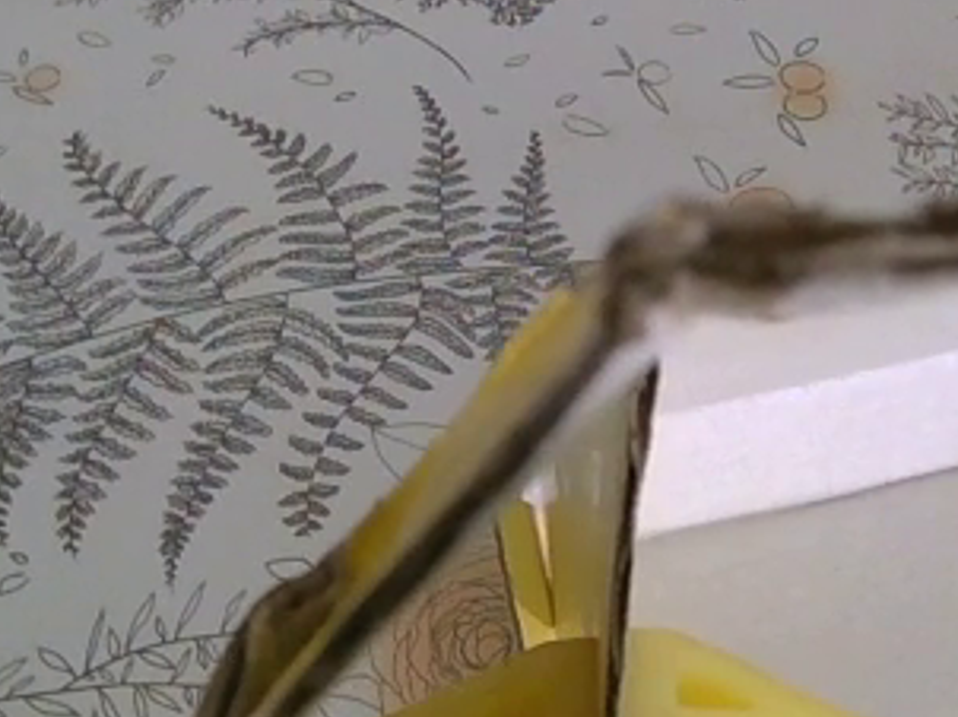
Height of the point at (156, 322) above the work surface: 0.0 centimetres
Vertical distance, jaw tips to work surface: 10.1 centimetres
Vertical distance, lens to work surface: 19.8 centimetres
